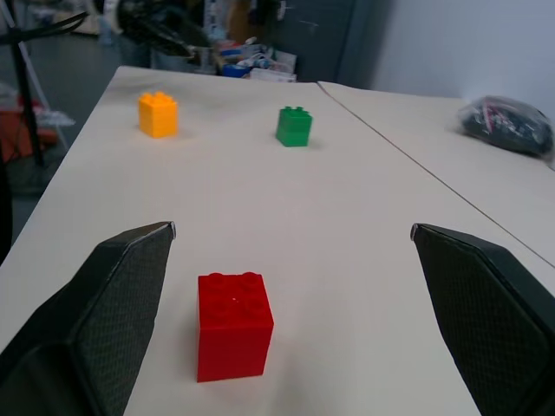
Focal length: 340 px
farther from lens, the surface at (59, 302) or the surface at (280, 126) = The surface at (280, 126)
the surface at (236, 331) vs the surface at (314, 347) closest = The surface at (236, 331)
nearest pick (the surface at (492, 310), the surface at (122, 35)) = The surface at (492, 310)
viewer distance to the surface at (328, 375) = 164 mm
